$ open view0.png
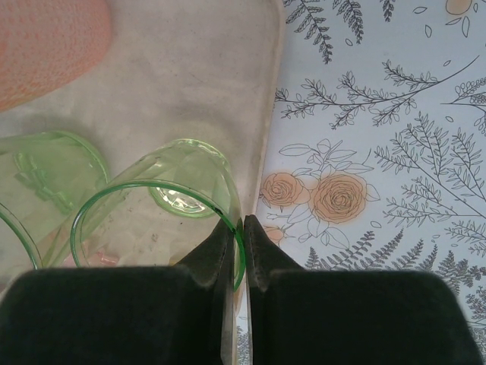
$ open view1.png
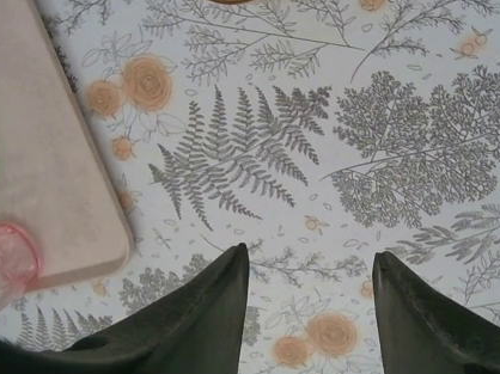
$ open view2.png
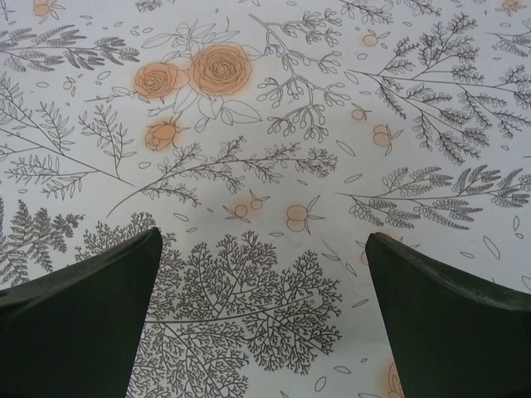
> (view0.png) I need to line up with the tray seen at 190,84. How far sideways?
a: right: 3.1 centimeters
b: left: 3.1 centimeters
b
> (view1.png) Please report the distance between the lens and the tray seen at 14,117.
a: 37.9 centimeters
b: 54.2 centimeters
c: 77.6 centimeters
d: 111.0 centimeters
a
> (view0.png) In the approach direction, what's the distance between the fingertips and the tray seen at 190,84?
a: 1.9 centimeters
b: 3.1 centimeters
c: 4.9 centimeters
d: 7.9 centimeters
d
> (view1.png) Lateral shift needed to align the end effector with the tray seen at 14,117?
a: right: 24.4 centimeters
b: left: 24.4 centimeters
b
